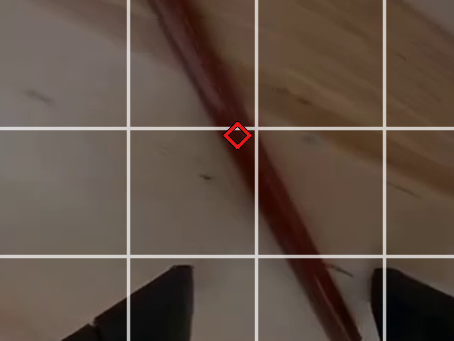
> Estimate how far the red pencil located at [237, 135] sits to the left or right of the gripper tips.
left by 1.2 cm
